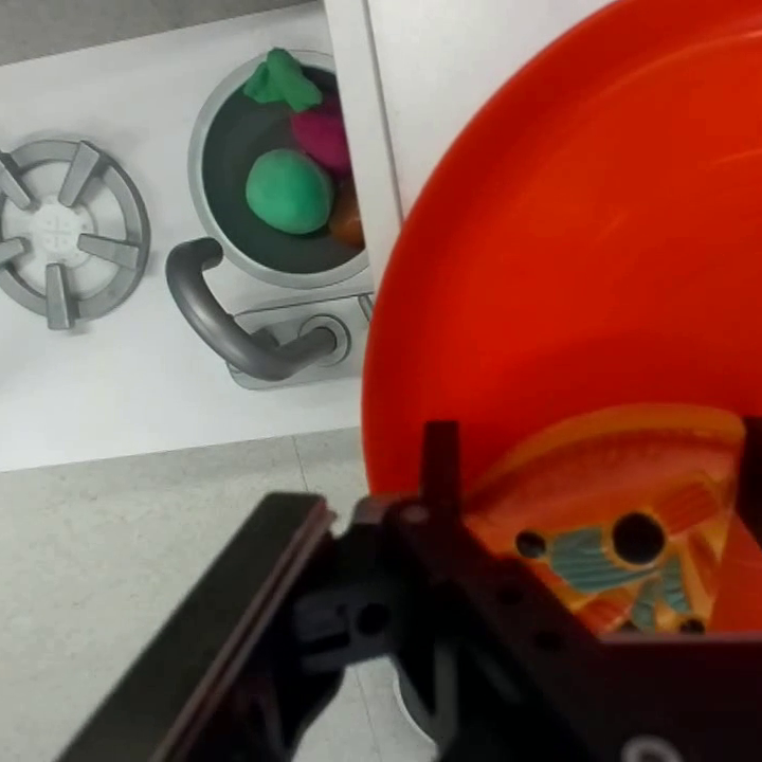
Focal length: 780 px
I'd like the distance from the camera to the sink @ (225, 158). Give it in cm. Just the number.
57.4

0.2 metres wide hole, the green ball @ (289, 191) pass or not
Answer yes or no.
Yes

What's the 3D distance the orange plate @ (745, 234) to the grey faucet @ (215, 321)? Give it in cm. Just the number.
31.8

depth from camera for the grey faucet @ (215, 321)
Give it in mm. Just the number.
417

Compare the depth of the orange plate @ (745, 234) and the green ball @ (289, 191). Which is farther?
green ball

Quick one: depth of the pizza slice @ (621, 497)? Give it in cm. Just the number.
16.8

